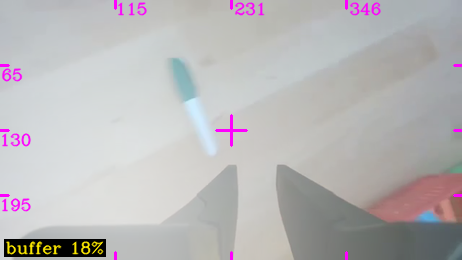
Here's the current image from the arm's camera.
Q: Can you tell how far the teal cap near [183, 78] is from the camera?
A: 8.4 inches.
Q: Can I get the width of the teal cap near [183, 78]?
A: 0.6 inches.
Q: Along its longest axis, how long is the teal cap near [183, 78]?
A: 1.6 inches.
